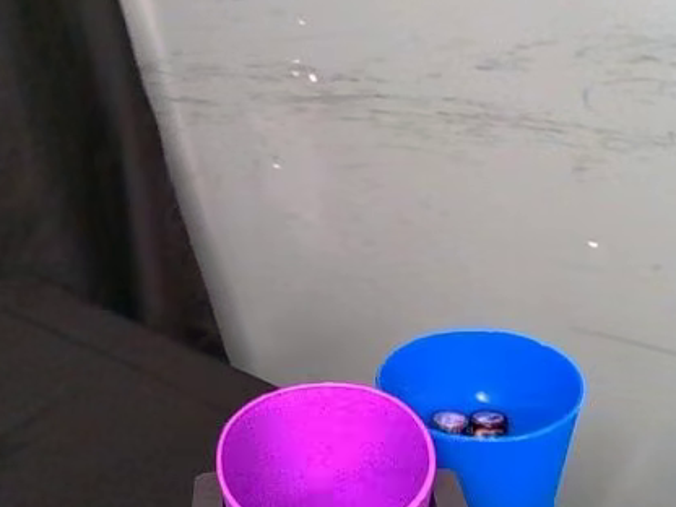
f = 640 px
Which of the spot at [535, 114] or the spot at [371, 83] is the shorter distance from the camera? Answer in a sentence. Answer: Between the spot at [535, 114] and the spot at [371, 83], the lens is nearest to the spot at [535, 114].
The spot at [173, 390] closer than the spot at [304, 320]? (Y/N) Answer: Y.
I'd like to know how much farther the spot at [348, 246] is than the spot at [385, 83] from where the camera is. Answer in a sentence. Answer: The offset in depth of the spot at [348, 246] relative to the spot at [385, 83] is 5.2 in.
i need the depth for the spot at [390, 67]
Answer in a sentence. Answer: The spot at [390, 67] sits 25.6 in from the camera.
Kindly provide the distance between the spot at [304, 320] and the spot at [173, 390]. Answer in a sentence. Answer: The actual distance between the spot at [304, 320] and the spot at [173, 390] is close to 16.0 in.
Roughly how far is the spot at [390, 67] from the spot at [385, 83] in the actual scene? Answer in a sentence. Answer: The segment joining the spot at [390, 67] and the spot at [385, 83] has a length of 0.7 in.
